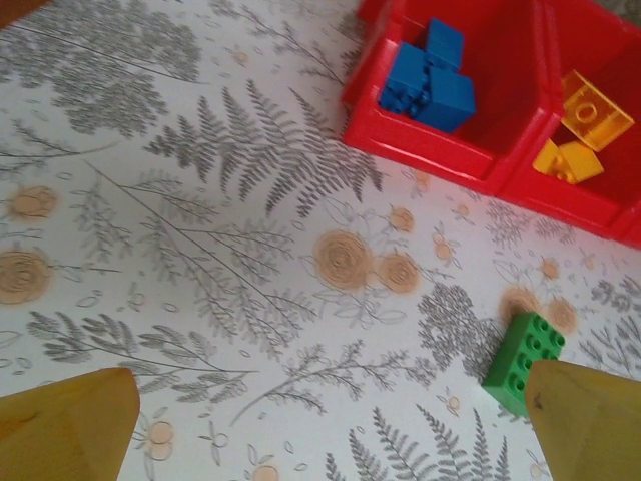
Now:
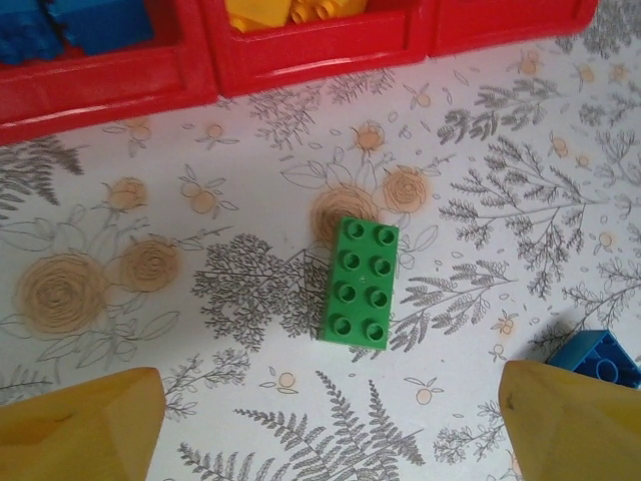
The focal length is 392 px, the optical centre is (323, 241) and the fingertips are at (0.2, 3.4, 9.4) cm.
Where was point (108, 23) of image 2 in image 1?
[444, 116]
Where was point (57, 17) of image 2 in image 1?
[425, 100]
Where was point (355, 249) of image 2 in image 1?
[537, 336]
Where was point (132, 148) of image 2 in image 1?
[413, 193]
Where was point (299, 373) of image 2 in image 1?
[463, 403]
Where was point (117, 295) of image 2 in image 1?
[374, 280]
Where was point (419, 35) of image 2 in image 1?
[621, 225]
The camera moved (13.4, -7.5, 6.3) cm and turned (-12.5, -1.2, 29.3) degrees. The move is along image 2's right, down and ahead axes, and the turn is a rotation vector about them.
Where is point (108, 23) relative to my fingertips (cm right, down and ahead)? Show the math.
In image 1: (444, 116)
Lens distortion: small
Corrected for the turn = (444, 116) rotated by (12.5, 1.2, -29.3) degrees = (358, -38)
Shift in x = 358 − 108 = 250 px
Pixels from centre = 358 − 323 = 35 px
Depth = (focal length × move right − pixels from centre × move ahead) / shift = (392 × 13.4 − 35 × 6.3) / 250 = (5252.8 − 220.5) / 250 = 5032.3 / 250 = 20.1 cm
Right of the camera ≈ -11.2 cm
Down from the camera ≈ -11.3 cm
Offset = (right, down, depth) − fingertips = (-11.2, -11.3, 20.1) − (0.2, 3.4, 9.4) = (-11.4, -14.7, 10.7) cm
Between the fingers? no
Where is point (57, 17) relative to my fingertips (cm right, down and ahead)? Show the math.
In image 1: (425, 100)
Lens distortion: small
Corrected for the turn = (425, 100) rotated by (12.5, 1.2, -29.3) degrees = (331, -44)
Shift in x = 331 − 57 = 274 px
Pixels from centre = 331 − 323 = 8 px
Depth = (focal length × move right − pixels from centre × move ahead) / shift = (392 × 13.4 − 8 × 6.3) / 274 = (5252.8 − 50.4) / 274 = 5202.4 / 274 = 19.0 cm
Right of the camera ≈ -13.1 cm
Down from the camera ≈ -11.0 cm
Offset = (right, down, depth) − fingertips = (-13.1, -11.0, 19.0) − (0.2, 3.4, 9.4) = (-13.3, -14.4, 9.6) cm
Between the fingers? no
